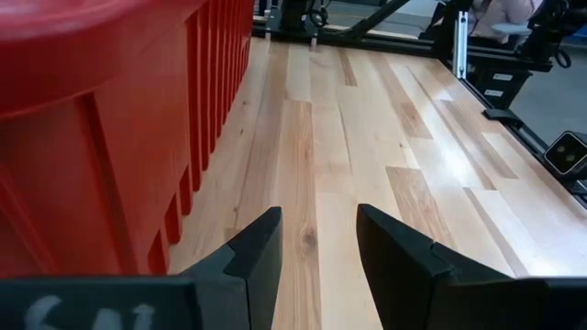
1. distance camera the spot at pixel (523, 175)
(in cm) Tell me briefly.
About 36.6 cm.
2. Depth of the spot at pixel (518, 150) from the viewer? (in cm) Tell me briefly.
Estimated at 42.0 cm.
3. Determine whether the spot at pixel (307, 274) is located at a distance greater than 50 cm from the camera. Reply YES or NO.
NO
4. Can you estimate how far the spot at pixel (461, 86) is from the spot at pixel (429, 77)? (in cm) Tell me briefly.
~6.7 cm
